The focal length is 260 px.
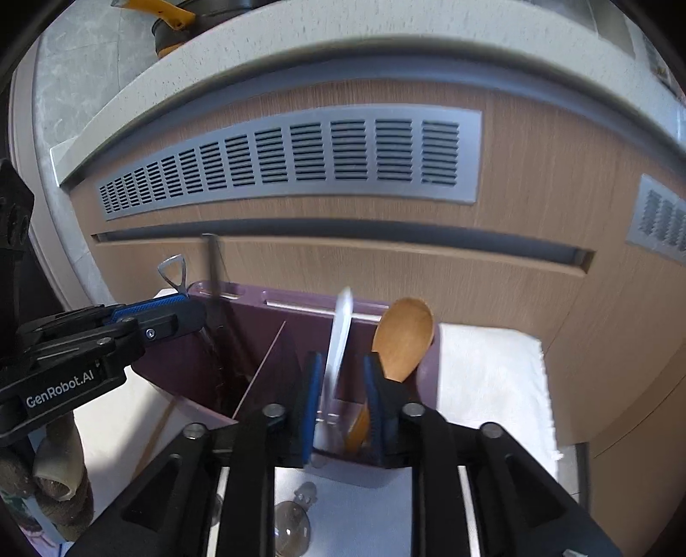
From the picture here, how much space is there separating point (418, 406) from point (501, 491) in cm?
4.2

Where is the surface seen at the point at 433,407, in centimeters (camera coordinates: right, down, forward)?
(4.1, 5.2, 10.5)

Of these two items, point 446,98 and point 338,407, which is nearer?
point 446,98

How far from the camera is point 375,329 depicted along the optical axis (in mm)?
148

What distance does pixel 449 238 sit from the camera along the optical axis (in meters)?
0.229

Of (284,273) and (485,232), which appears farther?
(284,273)

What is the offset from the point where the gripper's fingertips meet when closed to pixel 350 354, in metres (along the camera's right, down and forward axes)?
(0.004, 0.004, 0.036)

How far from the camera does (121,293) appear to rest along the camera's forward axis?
19.37 inches

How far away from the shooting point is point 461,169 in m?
0.182

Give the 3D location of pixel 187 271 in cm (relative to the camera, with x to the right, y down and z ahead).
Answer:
(-23.5, -3.0, 35.5)

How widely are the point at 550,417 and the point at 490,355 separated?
93 mm

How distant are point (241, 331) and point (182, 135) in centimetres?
23.2

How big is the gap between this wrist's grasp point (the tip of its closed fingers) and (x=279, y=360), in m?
0.050

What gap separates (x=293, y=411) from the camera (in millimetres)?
82

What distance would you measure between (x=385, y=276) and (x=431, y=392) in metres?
0.169

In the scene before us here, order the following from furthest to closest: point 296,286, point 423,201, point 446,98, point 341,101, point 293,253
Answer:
point 296,286, point 293,253, point 423,201, point 341,101, point 446,98

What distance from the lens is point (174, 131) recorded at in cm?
21.6

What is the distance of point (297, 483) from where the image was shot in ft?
0.525

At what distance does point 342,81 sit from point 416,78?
59 millimetres

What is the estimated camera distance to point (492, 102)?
0.456ft

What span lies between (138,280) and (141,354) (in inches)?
17.95

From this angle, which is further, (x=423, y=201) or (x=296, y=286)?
(x=296, y=286)

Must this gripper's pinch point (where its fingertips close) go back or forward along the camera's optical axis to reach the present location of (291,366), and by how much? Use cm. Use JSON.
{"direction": "forward", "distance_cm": 4.4}

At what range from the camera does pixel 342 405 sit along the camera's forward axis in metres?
0.212

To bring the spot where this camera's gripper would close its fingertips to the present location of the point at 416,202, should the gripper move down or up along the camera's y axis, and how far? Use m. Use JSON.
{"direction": "up", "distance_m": 0.112}

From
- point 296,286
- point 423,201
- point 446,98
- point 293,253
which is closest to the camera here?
point 446,98

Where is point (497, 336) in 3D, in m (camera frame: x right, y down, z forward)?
(0.168, 0.049, 0.246)
